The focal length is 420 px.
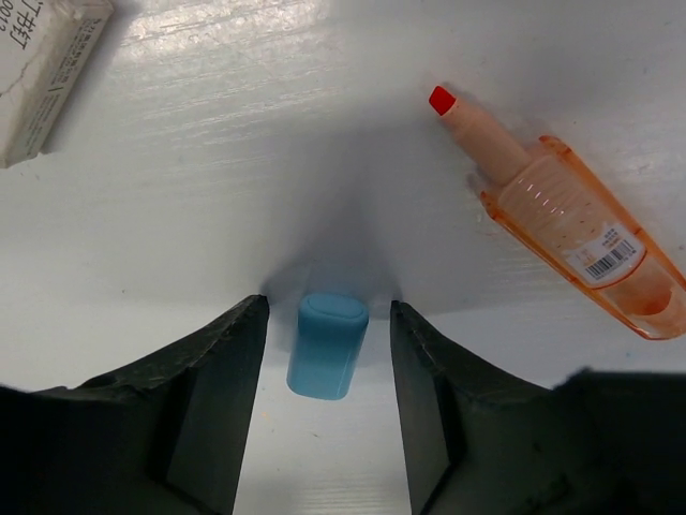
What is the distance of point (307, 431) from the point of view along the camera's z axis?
7.54 inches

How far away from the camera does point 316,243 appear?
0.455 feet

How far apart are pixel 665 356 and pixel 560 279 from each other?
5.6 cm

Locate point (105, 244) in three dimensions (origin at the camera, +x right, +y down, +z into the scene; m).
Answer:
(-0.082, -0.006, 0.145)

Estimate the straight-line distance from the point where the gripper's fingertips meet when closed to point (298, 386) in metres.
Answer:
0.031

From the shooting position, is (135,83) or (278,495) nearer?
(135,83)

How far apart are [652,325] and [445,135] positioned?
9.1cm

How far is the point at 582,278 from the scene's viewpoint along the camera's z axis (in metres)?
0.124

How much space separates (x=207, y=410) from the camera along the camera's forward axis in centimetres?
8.6

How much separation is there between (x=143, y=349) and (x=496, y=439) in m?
0.157

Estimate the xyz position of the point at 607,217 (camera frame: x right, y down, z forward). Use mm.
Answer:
(72, -12, 114)

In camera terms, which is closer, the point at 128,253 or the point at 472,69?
the point at 472,69

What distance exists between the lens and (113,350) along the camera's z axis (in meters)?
0.172

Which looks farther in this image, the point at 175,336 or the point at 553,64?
the point at 175,336

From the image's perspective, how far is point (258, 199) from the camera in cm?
13.2

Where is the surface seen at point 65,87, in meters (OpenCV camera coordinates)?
(-0.075, -0.047, 0.113)

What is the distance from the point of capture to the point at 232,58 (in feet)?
0.364

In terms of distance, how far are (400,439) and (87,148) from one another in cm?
16.7

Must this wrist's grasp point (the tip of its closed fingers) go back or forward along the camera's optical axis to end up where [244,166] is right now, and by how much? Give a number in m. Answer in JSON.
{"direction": "back", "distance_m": 0.023}

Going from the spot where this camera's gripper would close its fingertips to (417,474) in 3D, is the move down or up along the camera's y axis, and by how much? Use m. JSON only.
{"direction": "down", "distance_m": 0.031}

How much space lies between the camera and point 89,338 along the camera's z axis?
6.68 inches

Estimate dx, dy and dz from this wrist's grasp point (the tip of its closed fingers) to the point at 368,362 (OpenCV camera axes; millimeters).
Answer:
(16, 23, 16)

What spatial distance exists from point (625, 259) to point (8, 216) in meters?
0.196

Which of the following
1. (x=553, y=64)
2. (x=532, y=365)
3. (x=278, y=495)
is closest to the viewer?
(x=553, y=64)

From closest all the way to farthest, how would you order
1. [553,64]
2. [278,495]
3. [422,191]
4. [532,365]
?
[553,64], [422,191], [532,365], [278,495]

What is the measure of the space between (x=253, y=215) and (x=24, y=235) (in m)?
0.083

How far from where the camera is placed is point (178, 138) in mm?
123
